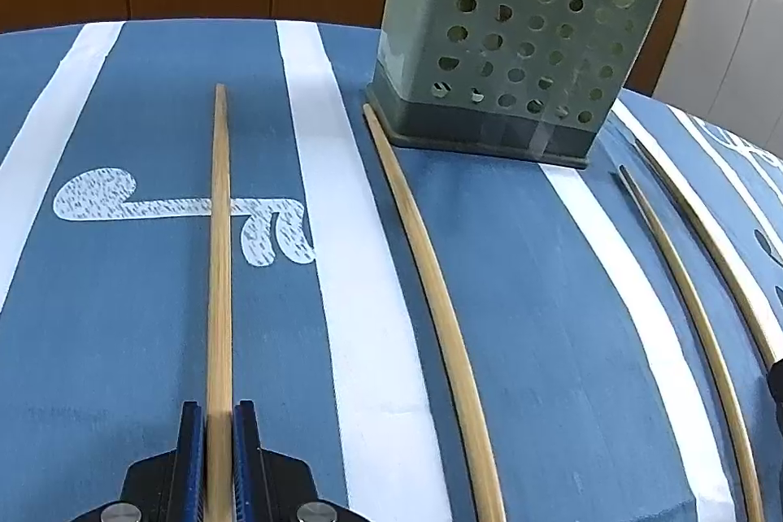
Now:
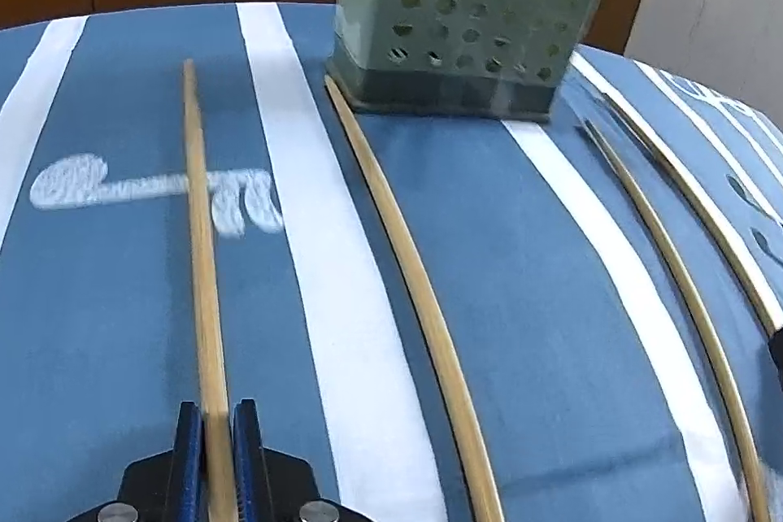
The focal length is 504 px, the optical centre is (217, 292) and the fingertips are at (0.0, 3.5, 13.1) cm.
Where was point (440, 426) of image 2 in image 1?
[458, 473]
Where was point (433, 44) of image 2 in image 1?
[477, 80]
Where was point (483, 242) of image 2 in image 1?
[513, 289]
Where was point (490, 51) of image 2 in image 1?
[533, 92]
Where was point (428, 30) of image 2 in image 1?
[473, 66]
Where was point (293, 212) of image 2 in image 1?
[324, 246]
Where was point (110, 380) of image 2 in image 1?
[124, 409]
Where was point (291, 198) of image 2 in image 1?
[323, 231]
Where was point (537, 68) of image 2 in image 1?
[577, 112]
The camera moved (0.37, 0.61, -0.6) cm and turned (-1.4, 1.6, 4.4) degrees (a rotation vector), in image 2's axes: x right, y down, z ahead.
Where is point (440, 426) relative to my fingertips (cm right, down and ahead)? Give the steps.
Same point in image 1: (458, 473)
Lens distortion: too large to triangulate
Depth ~ 12.7 cm
Right of the camera ~ 6.2 cm
Down from the camera ~ 3.8 cm
Offset = (right, down, depth) - fingertips = (6.2, 3.8, 12.7) - (0.0, 3.5, 13.1) = (6.2, 0.3, -0.4) cm
Would closing now pinch that exact spot? no
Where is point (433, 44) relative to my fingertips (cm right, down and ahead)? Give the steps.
Same point in image 1: (477, 80)
Lens distortion: too large to triangulate
Depth ~ 19.5 cm
Right of the camera ~ 9.9 cm
Down from the camera ~ -11.4 cm
Offset = (right, down, depth) - fingertips = (9.9, -11.4, 19.5) - (0.0, 3.5, 13.1) = (9.9, -14.9, 6.4) cm
Would closing now pinch that exact spot? no
